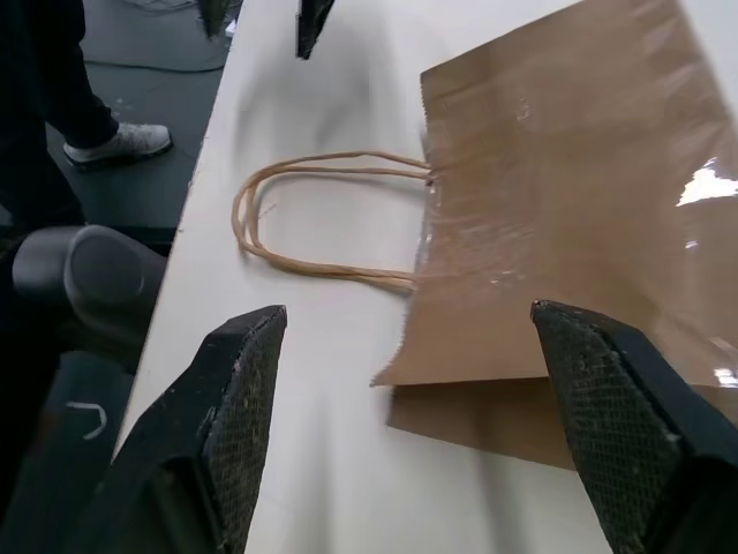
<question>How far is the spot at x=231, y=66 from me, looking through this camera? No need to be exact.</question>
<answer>28 cm.</answer>
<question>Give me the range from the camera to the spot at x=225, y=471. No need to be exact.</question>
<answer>Roughly 6 cm.</answer>
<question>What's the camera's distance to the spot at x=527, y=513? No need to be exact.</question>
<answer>15 cm, roughly.</answer>
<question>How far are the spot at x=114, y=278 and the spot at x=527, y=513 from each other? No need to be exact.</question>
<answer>33 cm or so.</answer>
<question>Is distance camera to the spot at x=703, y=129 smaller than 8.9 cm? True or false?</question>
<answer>False</answer>
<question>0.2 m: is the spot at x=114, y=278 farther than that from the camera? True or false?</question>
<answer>True</answer>
